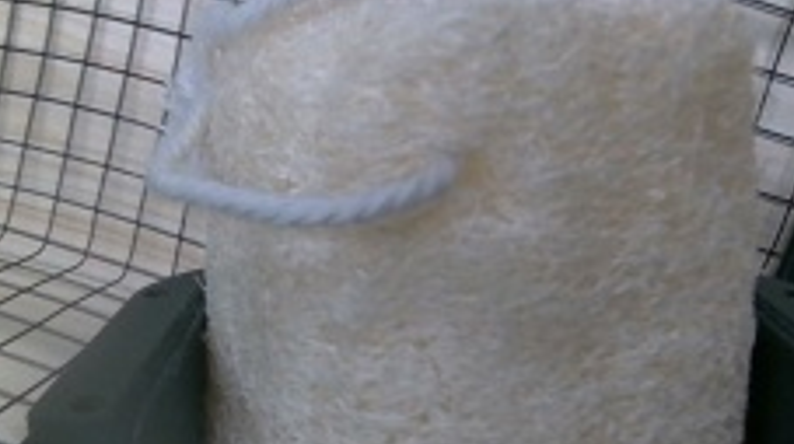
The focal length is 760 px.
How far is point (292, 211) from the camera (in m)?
0.068
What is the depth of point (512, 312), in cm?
6.7
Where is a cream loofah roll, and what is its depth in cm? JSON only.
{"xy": [484, 351], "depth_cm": 6.8}
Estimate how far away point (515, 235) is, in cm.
6.6
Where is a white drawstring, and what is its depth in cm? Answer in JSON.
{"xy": [355, 208], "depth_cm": 6.6}
